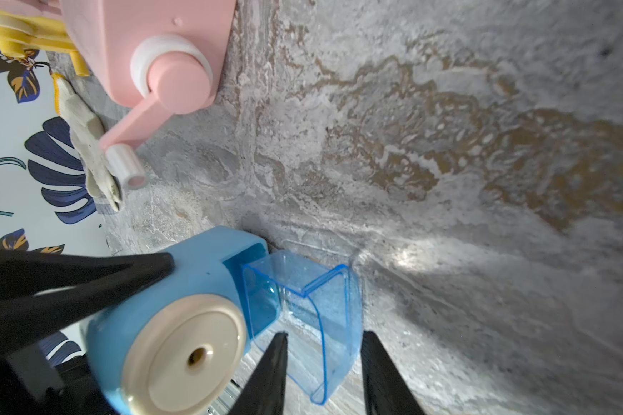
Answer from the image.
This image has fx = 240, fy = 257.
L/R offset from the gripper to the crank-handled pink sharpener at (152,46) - 3.1 inches left
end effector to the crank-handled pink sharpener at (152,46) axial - 2.5 inches
